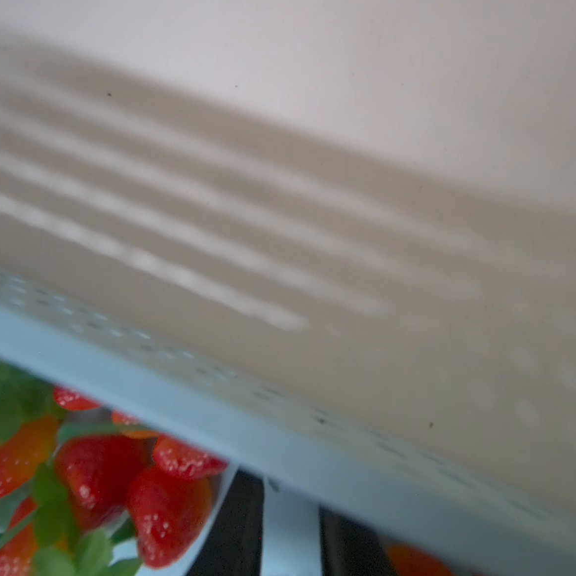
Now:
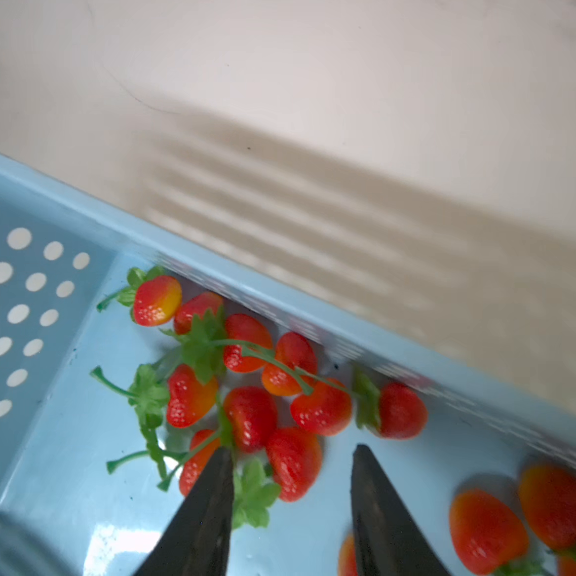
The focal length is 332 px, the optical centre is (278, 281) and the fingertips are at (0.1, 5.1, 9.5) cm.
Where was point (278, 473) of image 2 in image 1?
[139, 537]
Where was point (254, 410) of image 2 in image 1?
[98, 466]
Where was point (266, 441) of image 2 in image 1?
[123, 495]
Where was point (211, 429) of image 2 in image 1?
[36, 499]
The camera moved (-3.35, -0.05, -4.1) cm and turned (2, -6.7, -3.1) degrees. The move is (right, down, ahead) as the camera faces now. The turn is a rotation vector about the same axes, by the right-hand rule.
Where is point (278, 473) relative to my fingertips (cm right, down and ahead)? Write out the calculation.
Same point in image 1: (139, 537)
Lens distortion: small
Without the rotation = (139, 537) rotated by (-2, 6.7, 3.1) degrees = (166, 537)
Shift in x = 166 - 278 = -112 px
Pixels from centre = 166 - 278 = -112 px
Depth = (focal length · move right - pixels from centre · move ahead) / shift = (332 · (-3.35) - (-112) · (-4.1)) / (-112) = (-1112.2 - 459.2) / (-112) = -1571.4 / (-112) = 14.0 cm
Right of the camera ≈ 0.0 cm
Down from the camera ≈ 7.6 cm
Offset = (right, down, depth) - fingertips = (0.0, 7.6, 14.0) - (0.1, 5.1, 9.5) = (-0.1, 2.5, 4.5) cm
Between the fingers? no
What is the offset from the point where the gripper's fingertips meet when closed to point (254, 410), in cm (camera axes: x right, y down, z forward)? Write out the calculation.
Same point in image 1: (98, 466)
Lens distortion: small
Without the rotation = (98, 466) rotated by (-2, 6.7, 3.1) degrees = (133, 462)
Shift in x = 133 - 254 = -121 px
Pixels from centre = 133 - 278 = -145 px
Depth = (focal length · move right - pixels from centre · move ahead) / shift = (332 · (-3.35) - (-145) · (-4.1)) / (-121) = (-1112.2 - 594.5) / (-121) = -1706.7 / (-121) = 14.1 cm
Right of the camera ≈ -1.0 cm
Down from the camera ≈ 5.1 cm
Offset = (right, down, depth) - fingertips = (-1.0, 5.1, 14.1) - (0.1, 5.1, 9.5) = (-1.1, 0.0, 4.6) cm
Between the fingers? no
